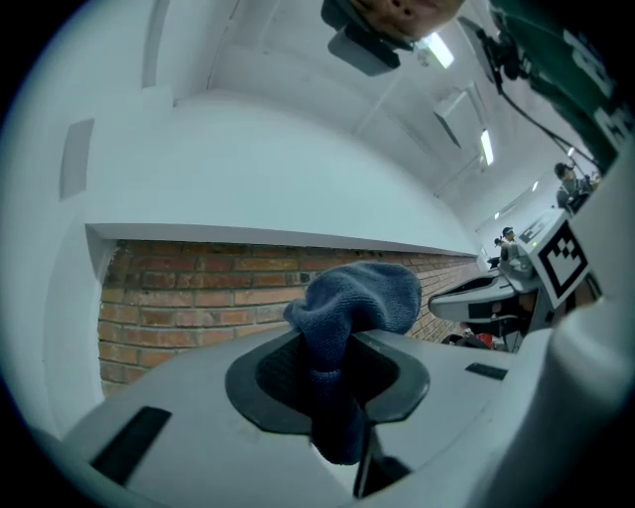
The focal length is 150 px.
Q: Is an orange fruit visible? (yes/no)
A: no
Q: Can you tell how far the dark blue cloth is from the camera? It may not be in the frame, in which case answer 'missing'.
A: approx. 9.2 cm
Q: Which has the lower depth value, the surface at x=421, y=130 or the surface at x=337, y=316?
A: the surface at x=337, y=316
